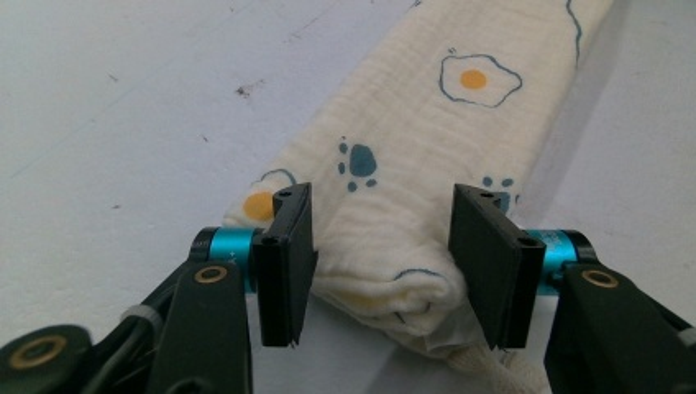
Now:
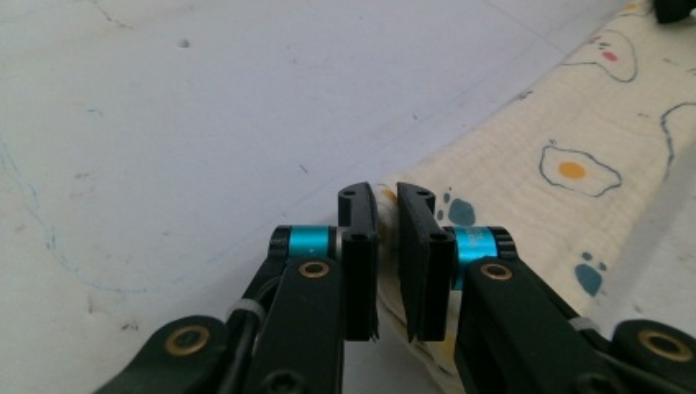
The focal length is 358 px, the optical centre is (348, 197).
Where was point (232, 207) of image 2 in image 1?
[40, 127]
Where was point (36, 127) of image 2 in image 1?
out of view
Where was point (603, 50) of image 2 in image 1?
out of view
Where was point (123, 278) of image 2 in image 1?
out of view
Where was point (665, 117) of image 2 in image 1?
out of view
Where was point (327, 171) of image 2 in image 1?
[140, 76]
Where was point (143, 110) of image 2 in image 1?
out of view
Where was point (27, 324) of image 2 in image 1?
out of view
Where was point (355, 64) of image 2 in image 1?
out of view
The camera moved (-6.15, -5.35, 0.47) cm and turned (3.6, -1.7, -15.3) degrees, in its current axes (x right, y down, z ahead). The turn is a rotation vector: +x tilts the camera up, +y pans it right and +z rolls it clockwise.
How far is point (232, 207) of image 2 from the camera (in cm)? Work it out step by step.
Match in image 1: (40, 127)
Lens distortion: small
With the camera's turn undone = (40, 127) rotated by (-3.6, 1.7, 15.3) degrees = (88, 77)
Disparity in x = 88 - 232 = -144 px
Pixels from centre = 88 - 348 = -260 px
Depth = (focal length * move right - pixels from centre * move ahead) / disparity = (358 * (-6.15) - (-260) * 0.47) / (-144) = (-2201.7 - (-122.2)) / (-144) = -2079.5 / (-144) = 14.4 cm
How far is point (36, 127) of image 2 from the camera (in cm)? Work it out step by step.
Match in image 1: out of view, so can't triangulate
Depth by eye ≈ 14.9 cm
